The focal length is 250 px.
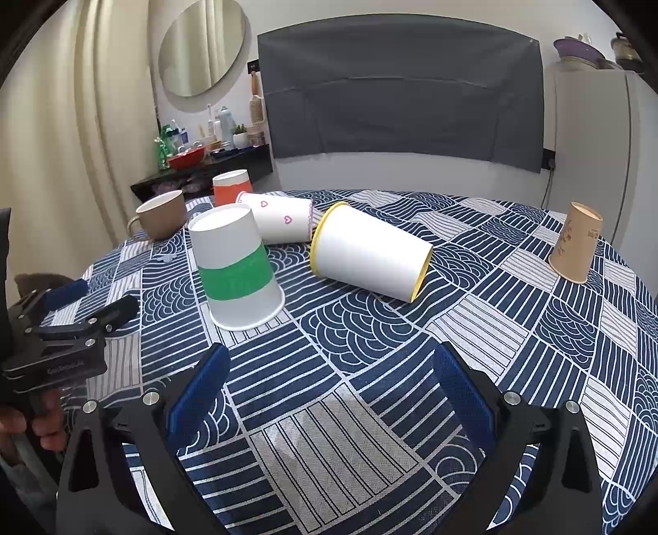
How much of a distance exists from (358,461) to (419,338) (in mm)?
103

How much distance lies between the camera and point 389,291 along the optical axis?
0.672ft

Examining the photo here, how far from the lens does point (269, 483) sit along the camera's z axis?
102 millimetres

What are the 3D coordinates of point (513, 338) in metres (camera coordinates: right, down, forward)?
(0.154, 0.053, 0.164)

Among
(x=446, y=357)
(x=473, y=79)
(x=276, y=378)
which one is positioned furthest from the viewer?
(x=473, y=79)

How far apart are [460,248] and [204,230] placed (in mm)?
277

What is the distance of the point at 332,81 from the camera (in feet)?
2.49

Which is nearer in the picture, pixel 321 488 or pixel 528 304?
pixel 321 488

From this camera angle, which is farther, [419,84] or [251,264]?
[419,84]

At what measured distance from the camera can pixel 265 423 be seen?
0.441 ft

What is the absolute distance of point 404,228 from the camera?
0.33 meters

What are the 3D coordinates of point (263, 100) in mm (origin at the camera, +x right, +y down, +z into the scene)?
(-274, -741, 869)

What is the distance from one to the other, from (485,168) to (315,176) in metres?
0.71

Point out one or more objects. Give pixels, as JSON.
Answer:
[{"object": "brown paper cup", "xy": [575, 243]}, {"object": "green band", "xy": [236, 272]}]

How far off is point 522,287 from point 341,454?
23.7 cm

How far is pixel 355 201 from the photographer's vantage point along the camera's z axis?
0.43 meters

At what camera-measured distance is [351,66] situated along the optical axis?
0.70 m

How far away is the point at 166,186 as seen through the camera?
0.92 meters
